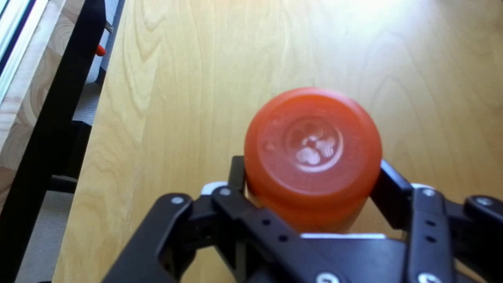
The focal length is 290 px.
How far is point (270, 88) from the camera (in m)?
0.271
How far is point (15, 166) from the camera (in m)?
0.391
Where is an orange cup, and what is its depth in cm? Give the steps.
Location: (313, 150)
Opposite edges: (249, 126), (371, 189)
Span in pixels = √((371 - 249)² + (189 - 126)²) = 137 px
Physical span ≈ 6.4 cm
Distance from the camera = focal length · physical span / span in pixels = 290 · 6.4 / 137 = 13.5 cm
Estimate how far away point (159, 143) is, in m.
0.281
